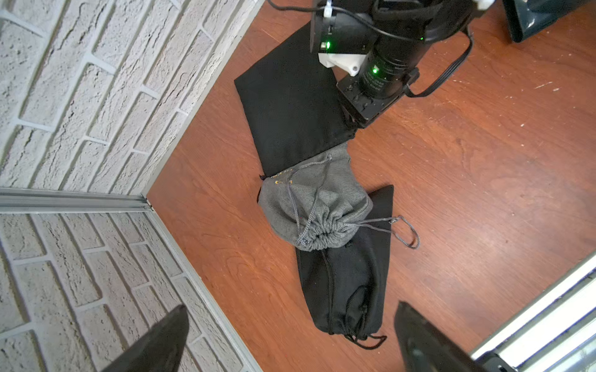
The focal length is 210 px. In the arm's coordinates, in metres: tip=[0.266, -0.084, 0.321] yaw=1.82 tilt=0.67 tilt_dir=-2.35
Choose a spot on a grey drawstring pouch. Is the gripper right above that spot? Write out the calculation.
Grey drawstring pouch: at (316, 205)
Going straight down, the gripper lands at: (354, 241)
Gap right in the image ~ -0.057 m
Gap up in the image ~ 0.053 m
Image right, in the arm's axes = (cos(yaw), sin(yaw)) = (cos(1.82), sin(1.82)) = (-0.247, 0.969)
Image up, in the arm's axes = (-sin(yaw), cos(yaw)) = (-0.969, -0.247)
Move = gap right * image right + gap up * image up = -0.057 * (-0.247, 0.969) + 0.053 * (-0.969, -0.247) = (-0.037, -0.068) m
Target = tip + move = (0.266, -0.084) + (-0.037, -0.068) = (0.229, -0.152) m
Length of the move = sqrt((-0.037)**2 + (-0.068)**2) = 0.077 m
Lined up (within 0.02 m)? 0.077 >= 0.02, so no
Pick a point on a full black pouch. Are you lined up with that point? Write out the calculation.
Full black pouch: at (345, 289)
Going straight down, the gripper lands at: (354, 241)
Gap right in the image ~ -0.016 m
Gap up in the image ~ -0.067 m
Image right, in the arm's axes = (cos(yaw), sin(yaw)) = (cos(1.82), sin(1.82)) = (-0.247, 0.969)
Image up, in the arm's axes = (-sin(yaw), cos(yaw)) = (-0.969, -0.247)
Move = gap right * image right + gap up * image up = -0.016 * (-0.247, 0.969) + (-0.067) * (-0.969, -0.247) = (0.069, 0.001) m
Target = tip + move = (0.266, -0.084) + (0.069, 0.001) = (0.335, -0.083) m
Length of the move = sqrt(0.069**2 + 0.001**2) = 0.069 m
Lined up (within 0.02 m)? 0.069 >= 0.02, so no
